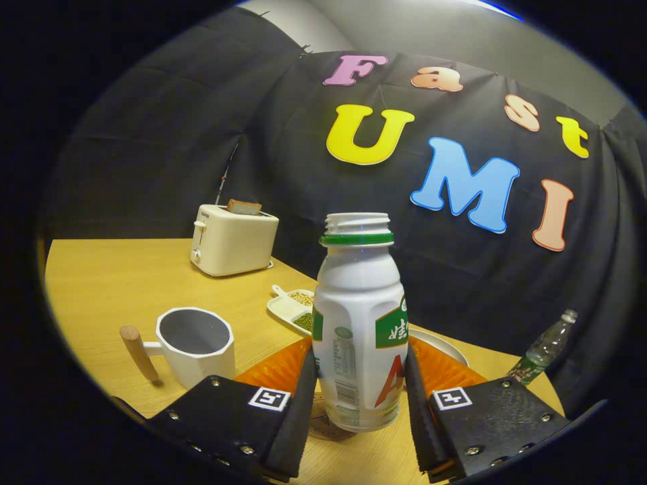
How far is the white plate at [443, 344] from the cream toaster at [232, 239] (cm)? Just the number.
52.5
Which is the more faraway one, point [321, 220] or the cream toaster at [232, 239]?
point [321, 220]
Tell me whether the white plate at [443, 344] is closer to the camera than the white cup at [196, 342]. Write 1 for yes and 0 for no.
0
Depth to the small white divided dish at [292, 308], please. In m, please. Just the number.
0.412
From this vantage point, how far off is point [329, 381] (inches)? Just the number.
4.1
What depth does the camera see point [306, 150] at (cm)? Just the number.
75.2
